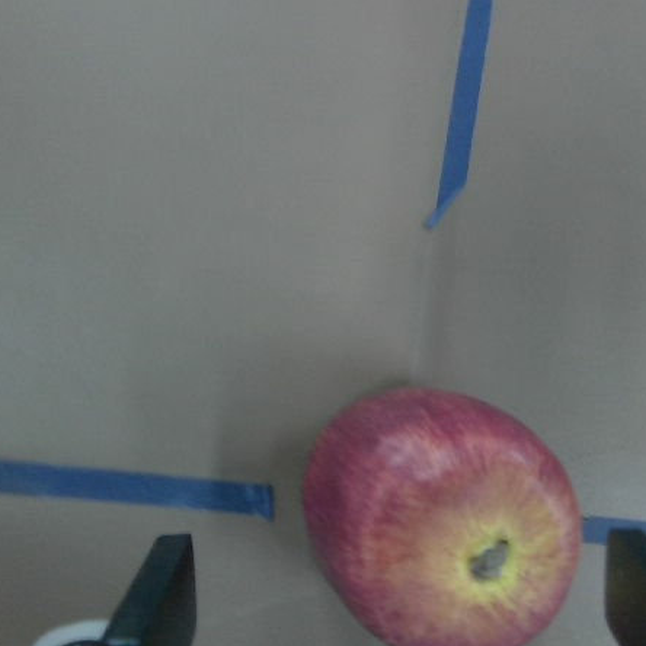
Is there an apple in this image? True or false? True.
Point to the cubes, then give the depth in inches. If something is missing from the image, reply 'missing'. missing
